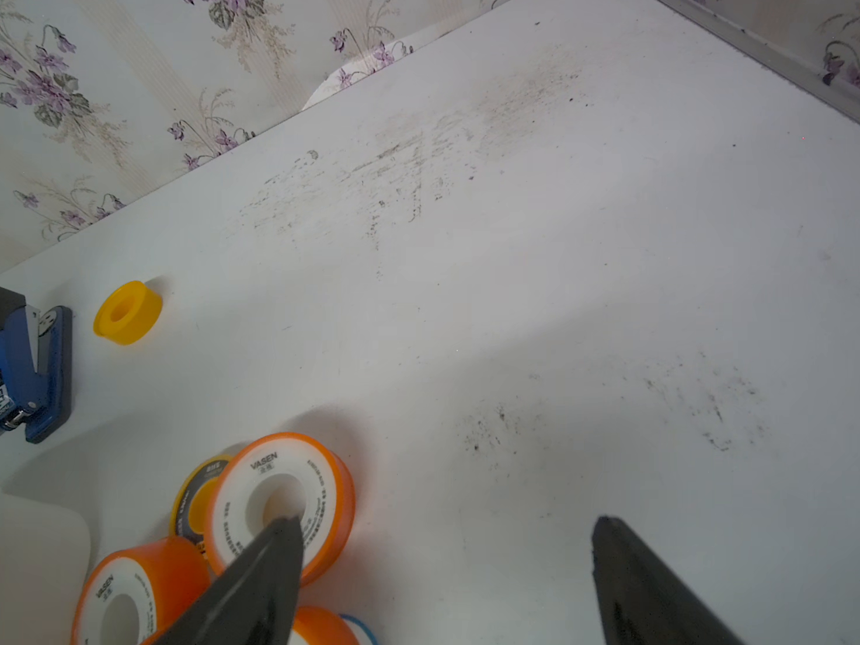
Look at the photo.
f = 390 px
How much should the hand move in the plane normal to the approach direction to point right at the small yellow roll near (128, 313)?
The gripper should go 28.3 centimeters to the left and 6.9 centimeters down.
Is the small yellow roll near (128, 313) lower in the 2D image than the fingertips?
No.
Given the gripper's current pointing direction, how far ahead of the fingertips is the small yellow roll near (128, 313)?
About 25.3 centimeters.
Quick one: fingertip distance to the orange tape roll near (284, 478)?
15.0 centimeters.
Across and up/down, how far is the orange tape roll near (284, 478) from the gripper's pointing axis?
To line the gripper up with the orange tape roll near (284, 478) in its own frame, it should move 8.5 centimeters to the left and 8.3 centimeters down.
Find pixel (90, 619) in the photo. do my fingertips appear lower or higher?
In the photo, the fingertips appear higher than pixel (90, 619).
